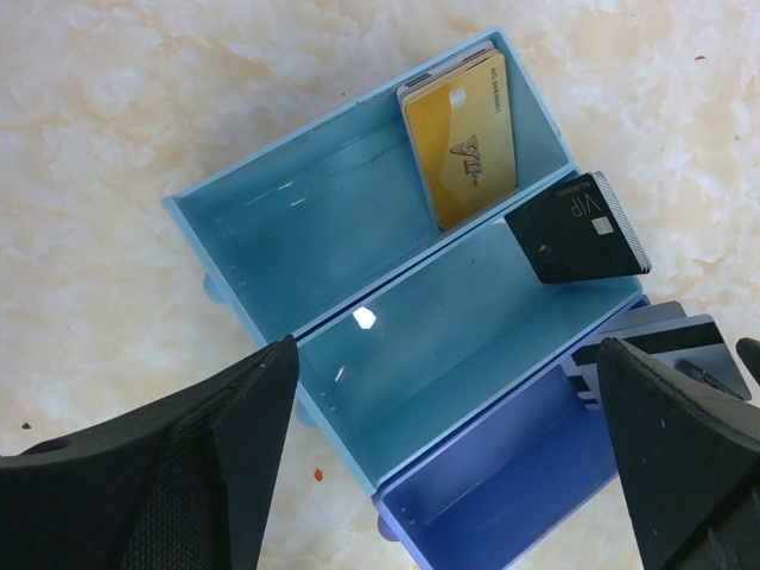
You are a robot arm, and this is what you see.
Which horizontal direction does the yellow-gold card at (457,112) take toward the black card at (572,230) in this image, right or left?
Right.
Looking from the yellow-gold card at (457,112) in the image, is the black card at (572,230) up or down?
Down.
Will moving the gripper forward by 26 centimeters undershoot the black card at (572,230) at the fingertips? Write 1 for yes and 0 for no.
0
